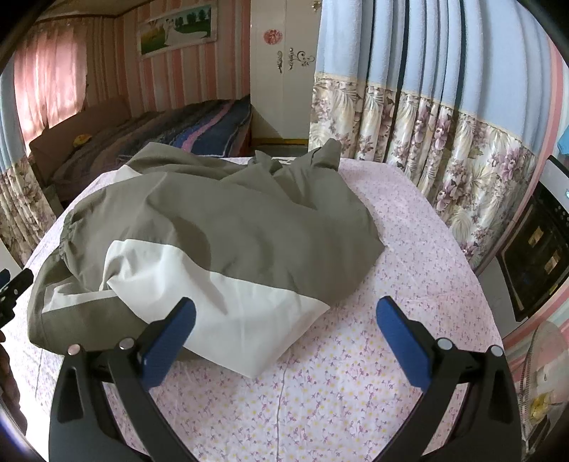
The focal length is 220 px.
Operator: The surface at 342,293 and the surface at 149,109: which of them is farther from the lens?
Robot: surface at 149,109
Operator: What's the camera's distance to the surface at 244,110 in centimetres? Roughly is fine. Leave out the unit.
Robot: 199
Operator: Which one is farther, camera-wise: the surface at 316,364 or the surface at 415,213?
Robot: surface at 415,213
Operator: Straight-line distance, the surface at 313,128 to the surface at 415,213 in centimetres? Roughly is fine. Leave out the unit.
Robot: 40
Operator: Can you estimate how far the surface at 363,208 is from the surface at 244,110 in centimetres? Roughly is fine. Leave out the unit.
Robot: 214
